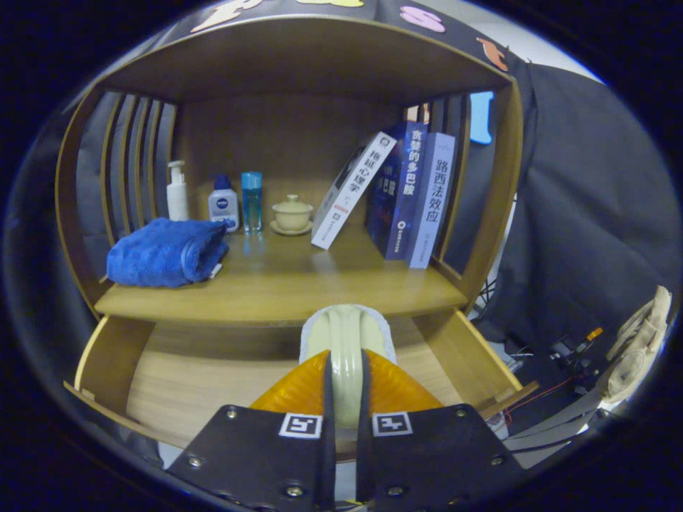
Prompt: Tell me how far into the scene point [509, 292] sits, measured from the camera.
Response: The depth is 0.910 m.

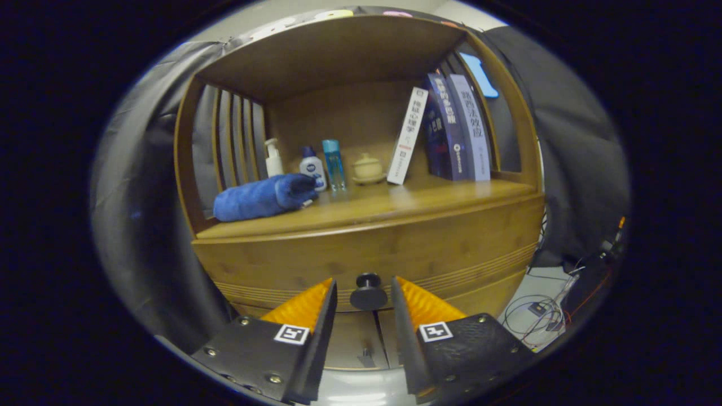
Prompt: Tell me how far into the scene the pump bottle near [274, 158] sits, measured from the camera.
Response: The depth is 0.426 m.

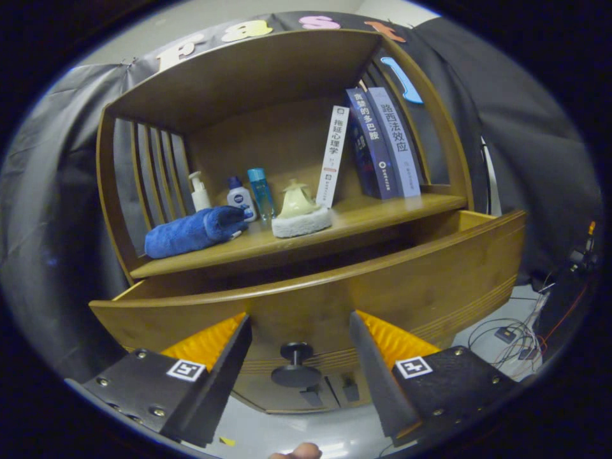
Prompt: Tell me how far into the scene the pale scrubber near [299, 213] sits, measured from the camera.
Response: The depth is 0.242 m.

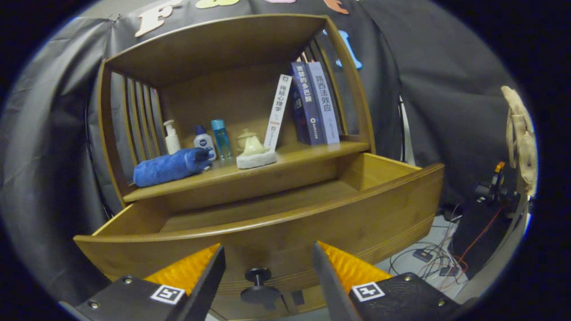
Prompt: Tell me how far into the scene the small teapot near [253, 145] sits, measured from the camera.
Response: The depth is 0.334 m.

